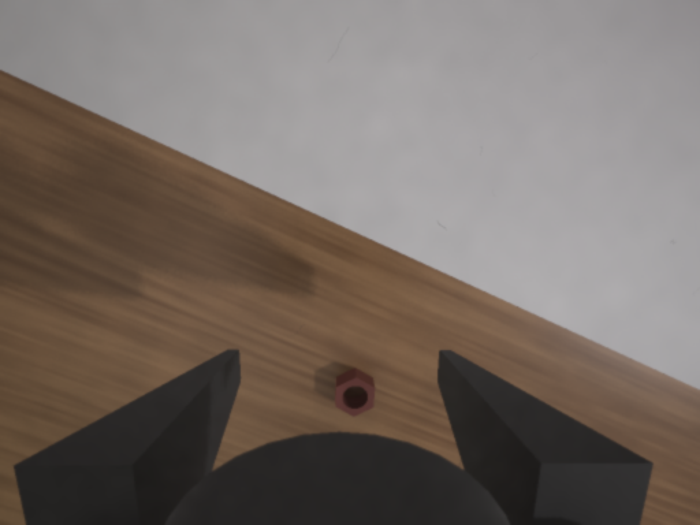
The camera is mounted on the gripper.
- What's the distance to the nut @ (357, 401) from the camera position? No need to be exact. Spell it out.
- two hundred sixteen millimetres
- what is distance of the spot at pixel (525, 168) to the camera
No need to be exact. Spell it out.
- one hundred ninety-five millimetres
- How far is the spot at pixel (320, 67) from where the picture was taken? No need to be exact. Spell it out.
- one hundred seventy-nine millimetres
